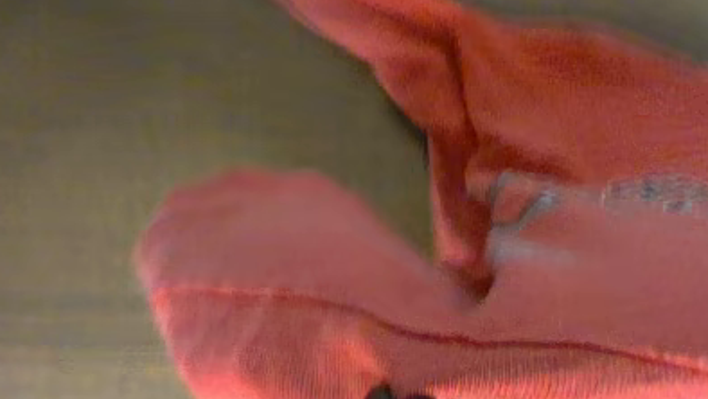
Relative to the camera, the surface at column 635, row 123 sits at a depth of 17 inches.
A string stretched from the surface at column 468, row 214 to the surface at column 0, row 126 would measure 13 inches.
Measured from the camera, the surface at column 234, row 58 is 17 inches away.
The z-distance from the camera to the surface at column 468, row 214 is 16 inches.
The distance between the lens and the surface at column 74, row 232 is 16 inches.
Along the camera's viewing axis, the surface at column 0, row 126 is 17 inches out.
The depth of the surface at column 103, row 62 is 17 inches.
